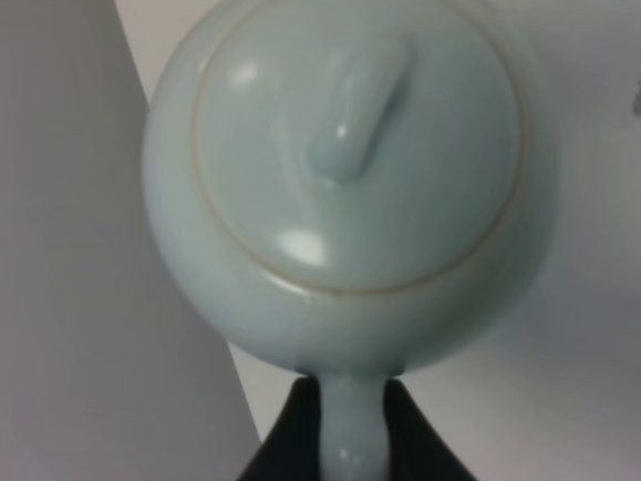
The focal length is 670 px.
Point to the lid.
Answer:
(355, 136)

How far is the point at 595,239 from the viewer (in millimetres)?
210

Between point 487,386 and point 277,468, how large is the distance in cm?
16.8

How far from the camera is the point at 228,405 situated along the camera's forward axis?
0.49 metres

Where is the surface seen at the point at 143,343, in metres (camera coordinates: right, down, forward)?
(-0.117, 0.067, 0.447)

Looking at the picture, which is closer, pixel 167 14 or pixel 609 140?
pixel 609 140

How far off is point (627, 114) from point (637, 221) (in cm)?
3.2

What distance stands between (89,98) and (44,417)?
20.4 cm

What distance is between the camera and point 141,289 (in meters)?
0.45

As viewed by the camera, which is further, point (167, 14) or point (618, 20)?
point (167, 14)

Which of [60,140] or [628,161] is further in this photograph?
[60,140]

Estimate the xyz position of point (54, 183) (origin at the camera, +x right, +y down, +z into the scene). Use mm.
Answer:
(-165, -35, 423)

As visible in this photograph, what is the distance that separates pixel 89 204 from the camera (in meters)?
0.44

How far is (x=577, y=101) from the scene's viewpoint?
0.20 metres

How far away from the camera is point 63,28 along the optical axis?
450mm

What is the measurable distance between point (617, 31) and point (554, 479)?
0.15 metres

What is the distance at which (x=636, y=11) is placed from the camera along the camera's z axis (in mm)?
190

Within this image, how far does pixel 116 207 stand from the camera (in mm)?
451
